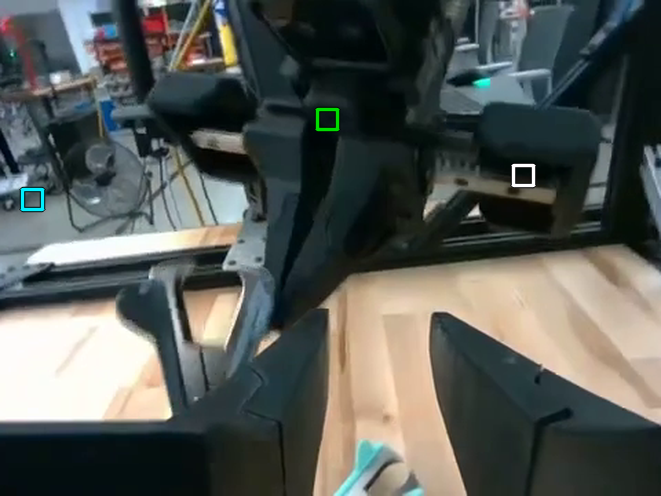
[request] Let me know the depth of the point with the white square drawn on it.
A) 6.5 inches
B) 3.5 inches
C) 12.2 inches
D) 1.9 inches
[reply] A)
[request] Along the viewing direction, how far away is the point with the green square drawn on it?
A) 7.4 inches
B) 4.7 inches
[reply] A)
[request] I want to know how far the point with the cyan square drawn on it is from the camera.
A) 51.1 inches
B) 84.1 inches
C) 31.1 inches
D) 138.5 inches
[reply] D)
